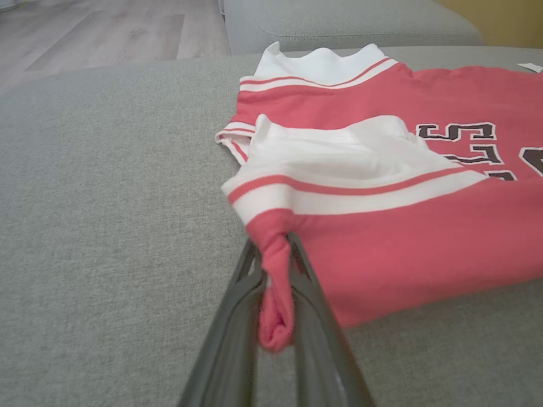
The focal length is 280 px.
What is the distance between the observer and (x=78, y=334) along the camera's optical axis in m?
0.121

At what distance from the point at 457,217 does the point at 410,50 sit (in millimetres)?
329

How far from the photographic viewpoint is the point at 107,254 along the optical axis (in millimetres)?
148

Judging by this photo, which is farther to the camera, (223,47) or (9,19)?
(9,19)

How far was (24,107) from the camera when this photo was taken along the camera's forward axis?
0.277m

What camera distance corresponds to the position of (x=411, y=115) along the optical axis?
0.226 metres

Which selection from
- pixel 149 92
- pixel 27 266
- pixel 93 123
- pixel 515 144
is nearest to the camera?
pixel 27 266

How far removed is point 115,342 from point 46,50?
2.014m

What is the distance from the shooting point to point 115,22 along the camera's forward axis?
1866 mm

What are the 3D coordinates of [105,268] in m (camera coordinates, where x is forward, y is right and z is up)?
(0.142, -0.087, -0.034)

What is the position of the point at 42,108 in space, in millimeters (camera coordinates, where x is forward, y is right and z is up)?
(269, -226, 94)

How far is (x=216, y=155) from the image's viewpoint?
201 millimetres

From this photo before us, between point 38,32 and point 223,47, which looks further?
point 38,32

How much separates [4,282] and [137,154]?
110mm

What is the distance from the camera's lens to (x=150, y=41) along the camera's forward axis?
157.5cm

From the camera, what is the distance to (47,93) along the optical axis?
0.299 metres

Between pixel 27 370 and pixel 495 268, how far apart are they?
0.213 metres

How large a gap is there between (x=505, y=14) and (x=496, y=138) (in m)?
0.677

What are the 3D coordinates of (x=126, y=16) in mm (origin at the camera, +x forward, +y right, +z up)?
(1995, -1043, 1355)

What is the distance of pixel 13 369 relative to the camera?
0.365 feet

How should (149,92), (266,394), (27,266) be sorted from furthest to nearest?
1. (149,92)
2. (27,266)
3. (266,394)

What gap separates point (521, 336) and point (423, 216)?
7.3 centimetres

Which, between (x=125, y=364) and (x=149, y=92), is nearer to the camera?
(x=125, y=364)
